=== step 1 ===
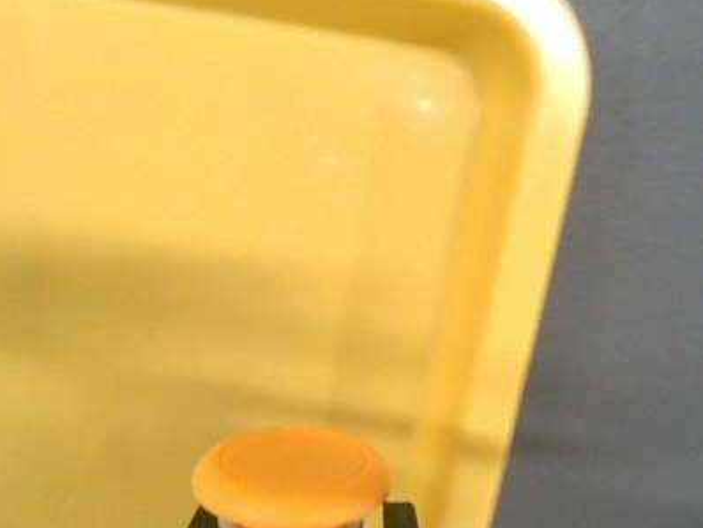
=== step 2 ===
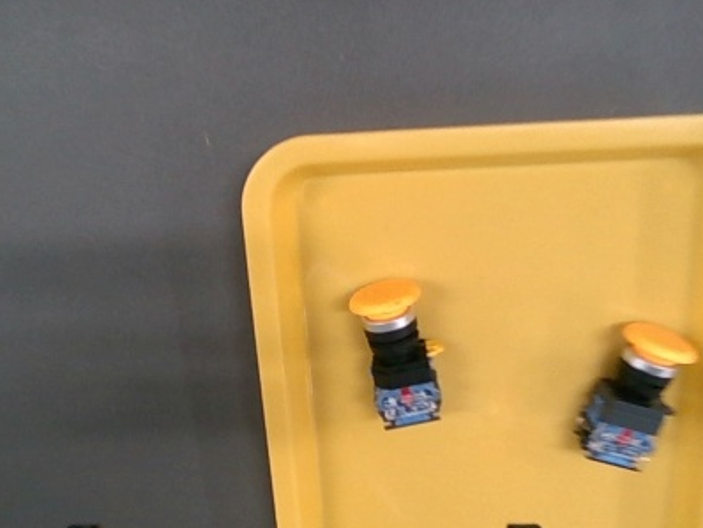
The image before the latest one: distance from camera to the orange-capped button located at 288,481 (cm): 13
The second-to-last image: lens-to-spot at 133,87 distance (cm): 21
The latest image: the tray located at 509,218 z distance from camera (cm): 38
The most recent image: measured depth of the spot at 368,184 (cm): 38
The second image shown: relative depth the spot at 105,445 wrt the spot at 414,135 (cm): 8
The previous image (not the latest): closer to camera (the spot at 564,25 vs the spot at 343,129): spot at 564,25
